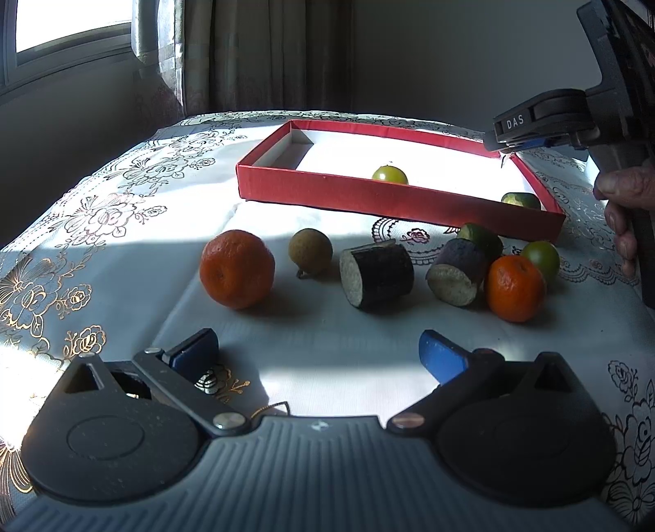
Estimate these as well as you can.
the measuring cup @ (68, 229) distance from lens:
Not visible.
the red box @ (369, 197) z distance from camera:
24.7 centimetres.
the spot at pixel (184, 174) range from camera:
32.7 centimetres.
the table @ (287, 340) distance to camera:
15.7 centimetres.
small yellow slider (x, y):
Small yellow slider not visible.
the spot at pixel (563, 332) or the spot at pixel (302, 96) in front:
The spot at pixel (563, 332).
